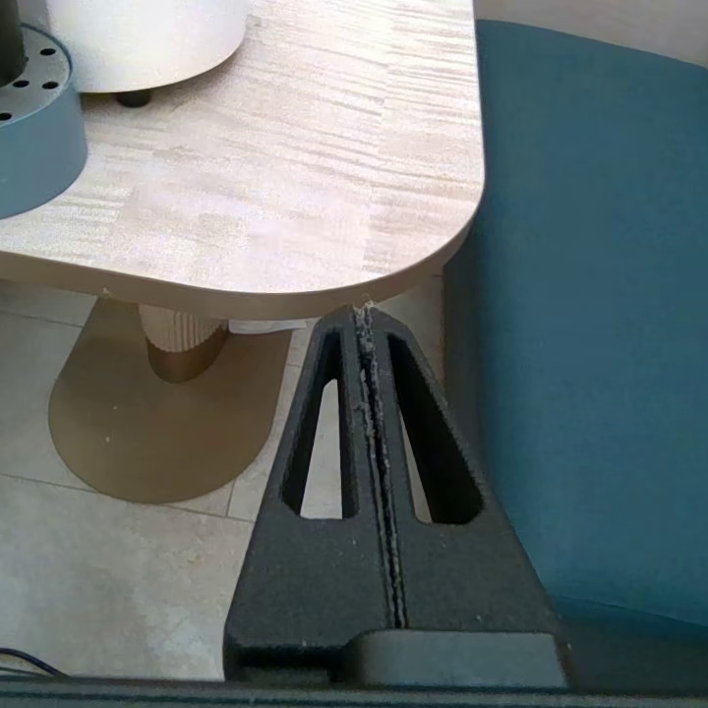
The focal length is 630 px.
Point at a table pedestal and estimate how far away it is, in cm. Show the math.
Position in the image: (155, 439)
Endpoints: (54, 388), (270, 427)
Size in the image = √((270 - 54)² + (427 - 388)²) = 219 px
Actual size ≈ 39.3 cm
Distance = focal length × actual size / size in the image = 630 × 39.3 / 219 = 113.1 cm
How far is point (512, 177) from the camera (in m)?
0.90
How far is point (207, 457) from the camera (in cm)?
107.4
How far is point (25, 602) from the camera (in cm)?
90.8
